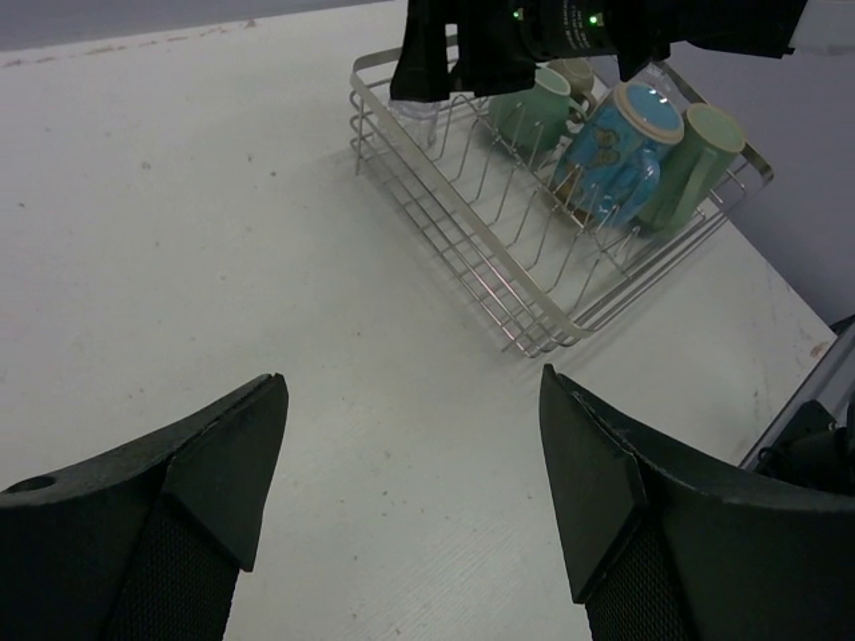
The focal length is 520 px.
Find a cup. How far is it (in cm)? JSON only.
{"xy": [699, 160], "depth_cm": 53.6}
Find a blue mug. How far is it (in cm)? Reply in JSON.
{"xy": [607, 174], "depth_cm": 52.9}
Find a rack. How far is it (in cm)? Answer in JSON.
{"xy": [551, 274], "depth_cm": 55.4}
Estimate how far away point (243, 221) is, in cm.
46.2
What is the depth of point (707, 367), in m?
0.57
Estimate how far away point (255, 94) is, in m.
0.53
